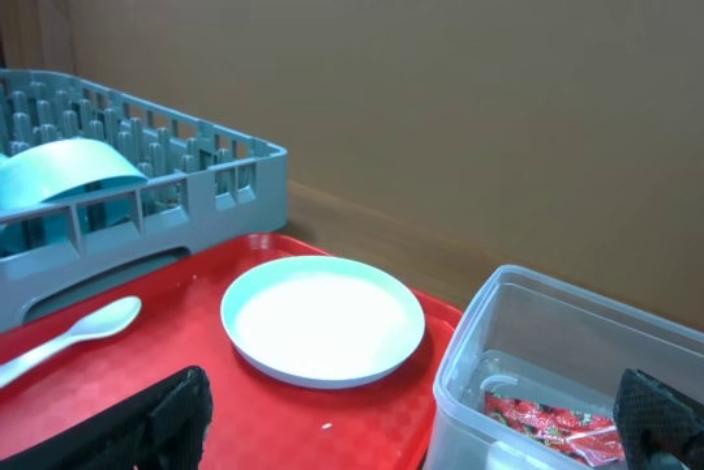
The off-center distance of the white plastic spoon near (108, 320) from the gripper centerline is 0.246m to the left.
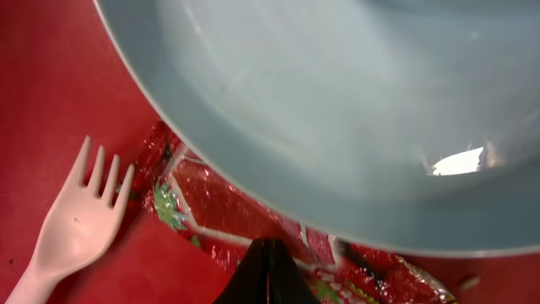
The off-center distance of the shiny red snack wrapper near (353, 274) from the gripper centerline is 0.030m to the right.
